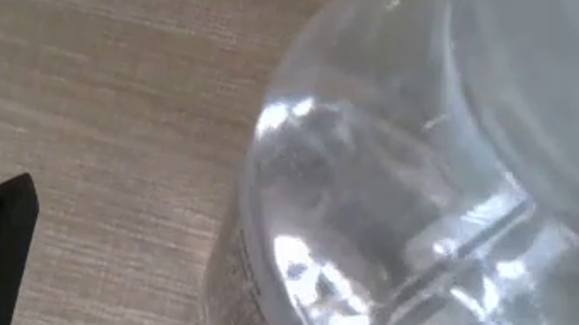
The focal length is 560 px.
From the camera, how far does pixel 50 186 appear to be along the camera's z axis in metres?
0.20

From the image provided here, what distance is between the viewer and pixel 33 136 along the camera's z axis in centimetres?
20.7

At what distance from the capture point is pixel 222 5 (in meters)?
0.25

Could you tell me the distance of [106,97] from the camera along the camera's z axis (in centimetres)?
22.1

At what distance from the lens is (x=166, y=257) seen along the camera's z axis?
0.667ft

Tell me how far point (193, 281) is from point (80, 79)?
95 millimetres

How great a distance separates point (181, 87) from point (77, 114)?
0.145 ft

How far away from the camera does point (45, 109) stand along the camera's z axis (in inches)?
8.38

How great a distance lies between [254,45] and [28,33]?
0.10 metres

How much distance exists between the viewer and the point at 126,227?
204mm

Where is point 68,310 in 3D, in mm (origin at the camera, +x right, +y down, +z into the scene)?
(-79, 53, 186)

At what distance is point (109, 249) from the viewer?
19.9cm

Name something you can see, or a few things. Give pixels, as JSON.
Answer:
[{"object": "clear bottle", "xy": [462, 254]}]

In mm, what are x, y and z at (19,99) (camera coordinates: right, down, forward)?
(-107, -26, 211)

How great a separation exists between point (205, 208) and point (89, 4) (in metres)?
0.10
